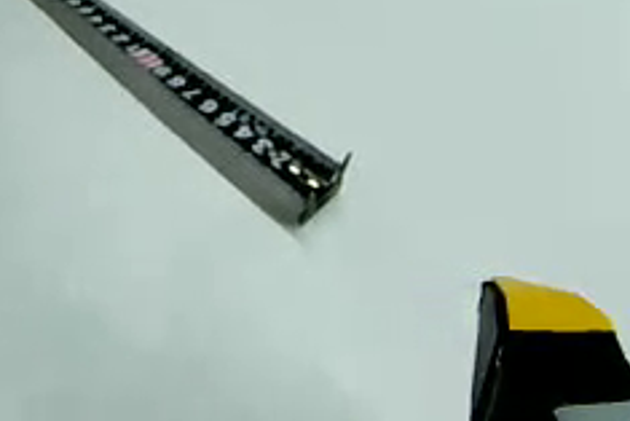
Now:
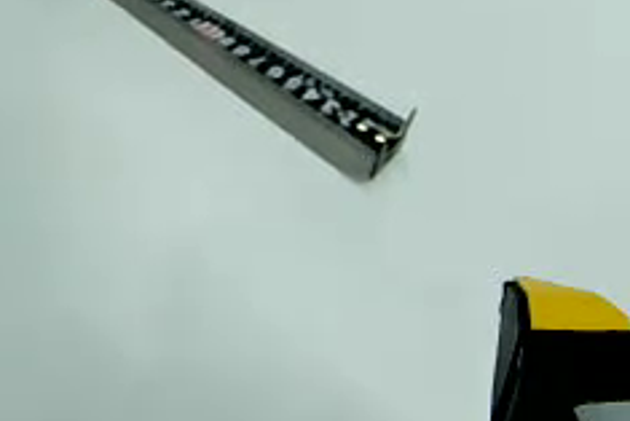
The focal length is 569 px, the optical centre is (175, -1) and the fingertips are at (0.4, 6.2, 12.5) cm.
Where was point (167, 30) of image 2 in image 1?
[106, 56]
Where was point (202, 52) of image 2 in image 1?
[138, 80]
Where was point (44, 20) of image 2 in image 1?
out of view
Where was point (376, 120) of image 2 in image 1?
[308, 164]
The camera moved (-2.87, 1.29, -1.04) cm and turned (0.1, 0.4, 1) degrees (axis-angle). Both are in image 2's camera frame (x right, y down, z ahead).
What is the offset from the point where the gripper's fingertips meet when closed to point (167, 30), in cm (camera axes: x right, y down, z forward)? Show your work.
In image 1: (106, 56)
Lens distortion: small
Corrected for the turn = (106, 56) rotated by (-0.1, -0.4, -1) degrees = (103, 58)
Parallax in x = 103 - 167 = -64 px
Pixels from centre = 103 - 175 = -72 px
Depth = (focal length * move right - pixels from centre * move ahead) / parallax = (569 * (-2.87) - (-72) * (-1.04)) / (-64) = (-1633.03 - 74.88) / (-64) = -1707.91 / (-64) = 26.7 cm
Right of the camera = (x - centre x) * depth / focal length = (167 - 175) * 26.7 / 569 = -0.4 cm
Down from the camera = (y - centre y) * depth / focal length = (30 - (-1)) * 26.7 / 569 = 1.5 cm
From the fingertips = (right, down, depth) - fingertips = (-0.4, 1.5, 26.7) - (0.4, 6.2, 12.5) = (-0.8, -4.7, 14.2) cm
Between the fingers? no
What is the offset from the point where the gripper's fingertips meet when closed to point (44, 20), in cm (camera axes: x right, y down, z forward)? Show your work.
In image 1: out of view, so can't triangulate
Depth by eye ≈ 28.4 cm
Right of the camera ≈ -6.7 cm
Down from the camera ≈ 1.0 cm
From the fingertips = (right, down, depth) - fingertips = (-6.7, 1.0, 28.4) - (0.4, 6.2, 12.5) = (-7.1, -5.2, 15.9) cm
Between the fingers? no
